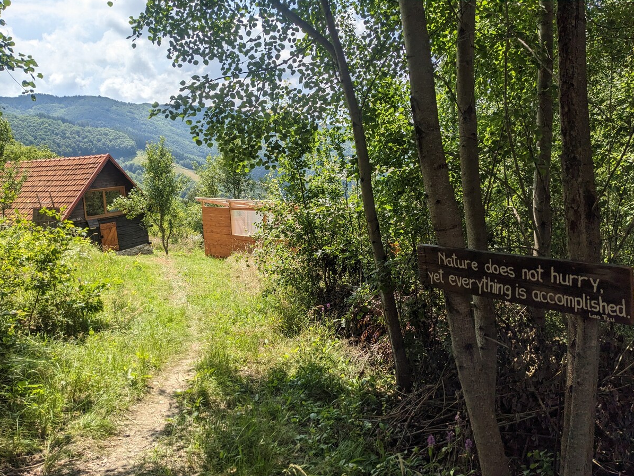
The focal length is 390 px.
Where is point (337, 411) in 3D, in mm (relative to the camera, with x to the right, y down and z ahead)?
(190, 1594, 3545)

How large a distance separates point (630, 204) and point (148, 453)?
16.0ft

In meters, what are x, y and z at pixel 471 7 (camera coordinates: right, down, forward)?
(1.00, -1.49, 2.51)

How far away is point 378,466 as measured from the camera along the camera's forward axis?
9.00 ft

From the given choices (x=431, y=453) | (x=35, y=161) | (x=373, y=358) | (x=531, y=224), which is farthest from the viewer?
(x=35, y=161)

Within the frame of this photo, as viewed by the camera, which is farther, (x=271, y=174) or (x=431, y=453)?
(x=271, y=174)

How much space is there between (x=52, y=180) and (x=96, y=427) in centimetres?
2330

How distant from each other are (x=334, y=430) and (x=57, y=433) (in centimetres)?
228

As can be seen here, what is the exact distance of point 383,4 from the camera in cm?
390

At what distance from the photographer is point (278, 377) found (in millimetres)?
4325

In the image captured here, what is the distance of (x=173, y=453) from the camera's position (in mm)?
3061

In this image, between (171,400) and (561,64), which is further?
(171,400)

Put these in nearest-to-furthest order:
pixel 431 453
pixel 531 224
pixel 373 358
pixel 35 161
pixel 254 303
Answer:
pixel 431 453 → pixel 531 224 → pixel 373 358 → pixel 254 303 → pixel 35 161

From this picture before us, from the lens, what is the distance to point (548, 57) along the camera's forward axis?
2.64m

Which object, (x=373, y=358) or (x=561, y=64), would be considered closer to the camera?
(x=561, y=64)

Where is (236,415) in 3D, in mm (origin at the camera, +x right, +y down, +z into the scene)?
(-720, 1595, 3473)

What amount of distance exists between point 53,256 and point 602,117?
21.9 ft

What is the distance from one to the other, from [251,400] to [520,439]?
237cm

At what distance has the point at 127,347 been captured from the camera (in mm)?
4881

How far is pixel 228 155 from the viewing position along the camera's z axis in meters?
3.90

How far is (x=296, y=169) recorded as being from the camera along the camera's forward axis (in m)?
6.41

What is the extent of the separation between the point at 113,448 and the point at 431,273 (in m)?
2.94

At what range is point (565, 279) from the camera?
1.71 meters
